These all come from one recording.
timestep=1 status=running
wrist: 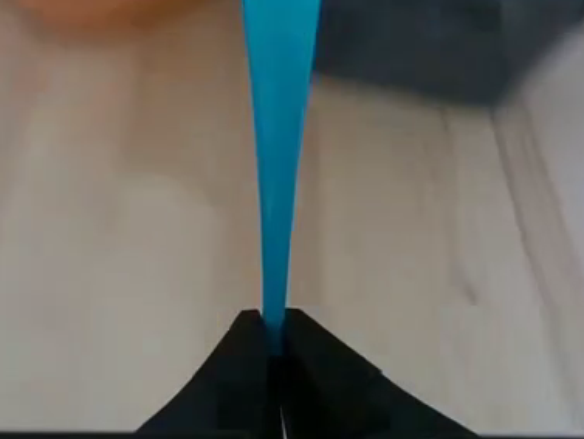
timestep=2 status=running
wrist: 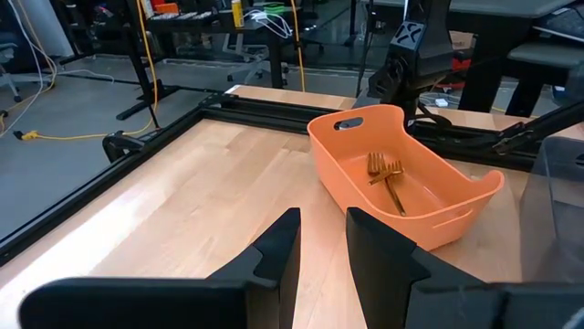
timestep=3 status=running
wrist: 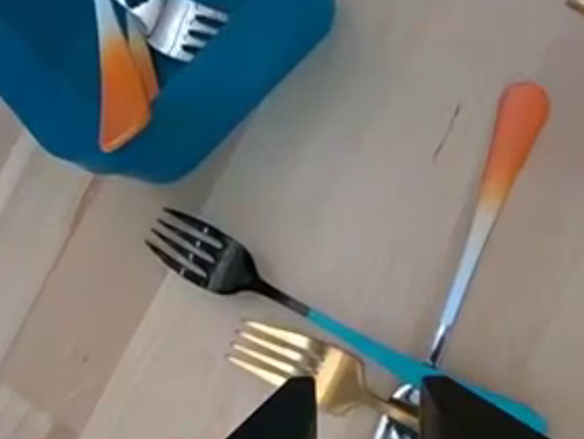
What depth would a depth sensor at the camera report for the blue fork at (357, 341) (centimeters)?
25.2 cm.
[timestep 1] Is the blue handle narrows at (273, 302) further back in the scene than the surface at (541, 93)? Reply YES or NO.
NO.
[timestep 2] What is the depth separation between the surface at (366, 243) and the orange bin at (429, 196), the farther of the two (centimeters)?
29.2 cm.
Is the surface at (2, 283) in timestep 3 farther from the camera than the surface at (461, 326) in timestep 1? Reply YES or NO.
YES.
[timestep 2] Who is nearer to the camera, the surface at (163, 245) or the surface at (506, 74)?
The surface at (163, 245).
